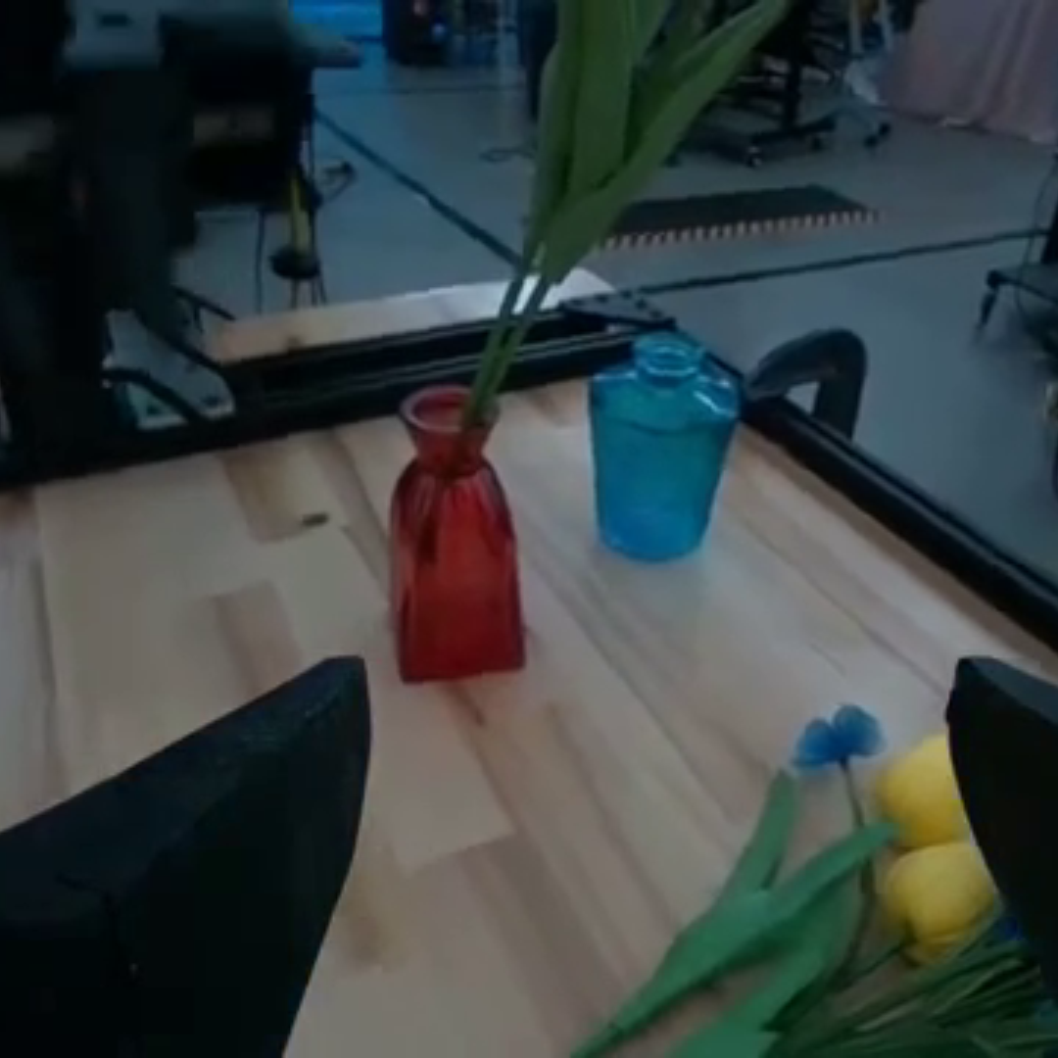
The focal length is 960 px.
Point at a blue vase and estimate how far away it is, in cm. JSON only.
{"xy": [665, 398], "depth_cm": 42.2}
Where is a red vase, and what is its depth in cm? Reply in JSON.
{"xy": [456, 545], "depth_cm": 36.1}
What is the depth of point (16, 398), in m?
0.48
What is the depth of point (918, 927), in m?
0.28
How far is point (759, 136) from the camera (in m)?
4.50
